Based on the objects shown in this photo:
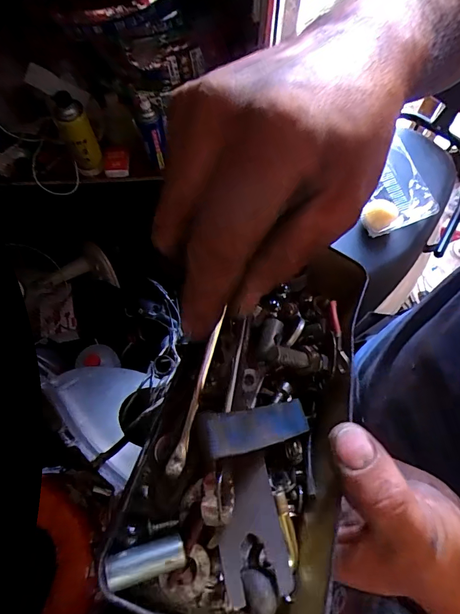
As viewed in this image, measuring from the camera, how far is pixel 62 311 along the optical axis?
131.7 centimetres

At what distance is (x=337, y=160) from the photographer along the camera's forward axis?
13.7cm

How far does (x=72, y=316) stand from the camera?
134.7cm

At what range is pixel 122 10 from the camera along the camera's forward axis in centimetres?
67.8

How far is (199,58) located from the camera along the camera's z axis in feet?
2.703

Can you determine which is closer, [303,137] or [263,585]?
[303,137]

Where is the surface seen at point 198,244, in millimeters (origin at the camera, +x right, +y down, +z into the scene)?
(-11, -22, 135)

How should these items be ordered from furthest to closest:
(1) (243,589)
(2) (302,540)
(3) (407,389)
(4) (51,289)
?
(4) (51,289) > (3) (407,389) > (2) (302,540) > (1) (243,589)

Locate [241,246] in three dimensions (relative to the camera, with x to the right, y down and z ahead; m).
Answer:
(0.004, -0.021, 0.133)

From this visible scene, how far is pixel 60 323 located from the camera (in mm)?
1293

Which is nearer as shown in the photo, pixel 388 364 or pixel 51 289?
pixel 388 364

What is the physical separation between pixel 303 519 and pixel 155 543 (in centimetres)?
7.5

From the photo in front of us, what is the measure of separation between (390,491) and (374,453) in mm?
15

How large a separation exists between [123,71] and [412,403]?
0.863 meters

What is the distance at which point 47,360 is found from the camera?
124.3cm

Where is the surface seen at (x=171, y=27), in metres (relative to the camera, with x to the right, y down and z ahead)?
(-0.119, -0.565, 0.776)

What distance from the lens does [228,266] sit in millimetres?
136

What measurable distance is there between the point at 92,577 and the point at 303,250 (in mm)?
856

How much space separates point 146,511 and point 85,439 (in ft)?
1.092

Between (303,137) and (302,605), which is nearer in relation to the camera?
(303,137)

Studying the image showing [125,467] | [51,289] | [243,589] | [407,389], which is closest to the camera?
[243,589]

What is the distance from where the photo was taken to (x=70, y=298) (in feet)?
4.466

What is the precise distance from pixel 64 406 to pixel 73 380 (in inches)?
1.77
